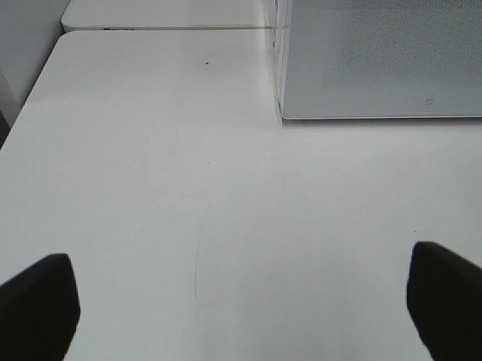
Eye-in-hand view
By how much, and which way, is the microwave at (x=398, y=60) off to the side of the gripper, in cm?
Roughly 17.8 centimetres to the right for the microwave at (x=398, y=60).
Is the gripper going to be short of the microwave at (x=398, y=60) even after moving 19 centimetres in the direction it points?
Yes.
